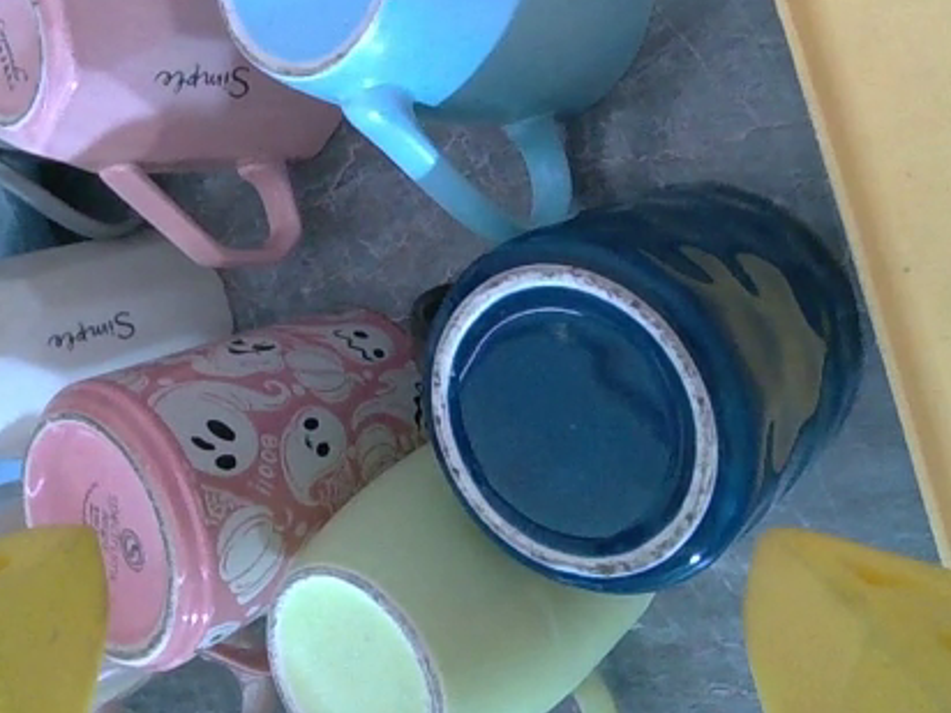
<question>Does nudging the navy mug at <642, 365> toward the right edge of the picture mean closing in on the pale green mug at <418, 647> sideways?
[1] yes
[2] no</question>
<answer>[2]</answer>
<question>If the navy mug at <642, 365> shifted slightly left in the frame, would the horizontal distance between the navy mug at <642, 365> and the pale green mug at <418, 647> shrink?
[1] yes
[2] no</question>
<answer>[1]</answer>
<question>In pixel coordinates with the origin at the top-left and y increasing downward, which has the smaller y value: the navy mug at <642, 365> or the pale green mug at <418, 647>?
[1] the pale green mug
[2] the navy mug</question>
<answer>[2]</answer>
